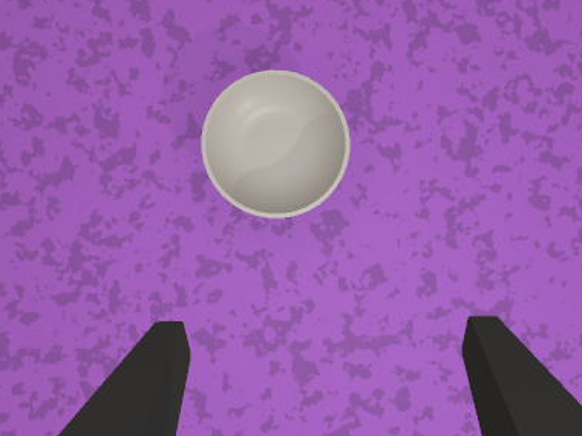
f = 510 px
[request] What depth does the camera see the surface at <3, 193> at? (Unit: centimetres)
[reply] approx. 36.5 centimetres
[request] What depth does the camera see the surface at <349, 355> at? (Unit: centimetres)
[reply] approx. 36.8 centimetres
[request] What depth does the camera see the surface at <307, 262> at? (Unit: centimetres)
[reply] approx. 36.7 centimetres
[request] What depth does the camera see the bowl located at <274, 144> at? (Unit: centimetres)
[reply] approx. 36.2 centimetres
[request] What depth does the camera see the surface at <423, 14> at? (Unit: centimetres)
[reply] approx. 36.5 centimetres
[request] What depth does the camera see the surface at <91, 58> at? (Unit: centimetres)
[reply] approx. 36.4 centimetres
